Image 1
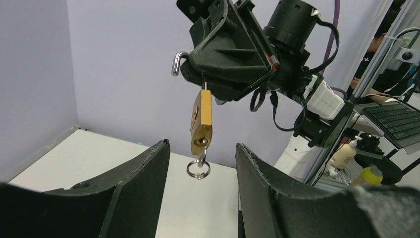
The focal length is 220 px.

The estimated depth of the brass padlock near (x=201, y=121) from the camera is 0.132 metres.
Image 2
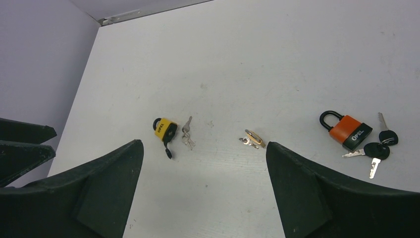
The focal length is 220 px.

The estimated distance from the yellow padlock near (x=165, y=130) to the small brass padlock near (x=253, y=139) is 0.195 metres.
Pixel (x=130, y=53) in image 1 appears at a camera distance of 0.780 metres.
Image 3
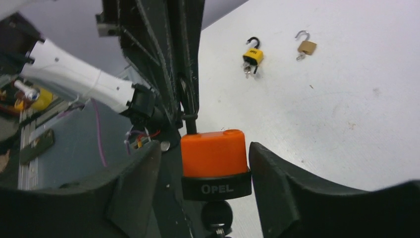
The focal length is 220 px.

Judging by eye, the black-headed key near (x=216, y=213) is 0.138 metres from the camera.
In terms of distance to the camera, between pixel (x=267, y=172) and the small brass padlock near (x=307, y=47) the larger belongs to the small brass padlock near (x=307, y=47).
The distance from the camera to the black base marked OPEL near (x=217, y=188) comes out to 0.131 metres.
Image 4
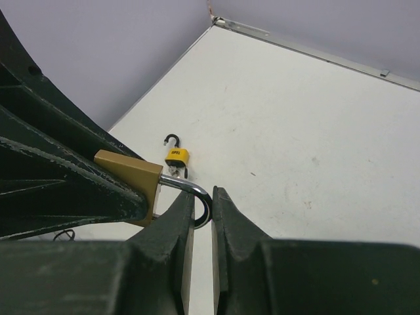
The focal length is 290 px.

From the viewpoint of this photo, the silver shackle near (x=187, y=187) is 0.137 metres away.
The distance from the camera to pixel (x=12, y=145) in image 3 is 2.134 metres.
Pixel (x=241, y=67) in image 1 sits 0.184 metres from the camera.
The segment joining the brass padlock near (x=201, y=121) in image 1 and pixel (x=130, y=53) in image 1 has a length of 0.751 metres.
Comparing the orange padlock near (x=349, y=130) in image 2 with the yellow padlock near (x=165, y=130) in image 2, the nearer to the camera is the orange padlock.
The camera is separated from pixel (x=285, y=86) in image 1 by 0.326 metres.
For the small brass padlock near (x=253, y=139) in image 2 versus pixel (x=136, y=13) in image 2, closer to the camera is the small brass padlock near (x=253, y=139) in image 2.
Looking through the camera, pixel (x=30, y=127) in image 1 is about 0.702 metres away.
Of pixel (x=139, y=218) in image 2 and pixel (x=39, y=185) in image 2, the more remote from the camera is pixel (x=139, y=218) in image 2.
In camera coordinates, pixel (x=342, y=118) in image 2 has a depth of 0.352 metres.
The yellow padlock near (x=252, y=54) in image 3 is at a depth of 0.581 metres.
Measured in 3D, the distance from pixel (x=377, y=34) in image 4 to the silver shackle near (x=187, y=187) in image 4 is 0.668 metres.
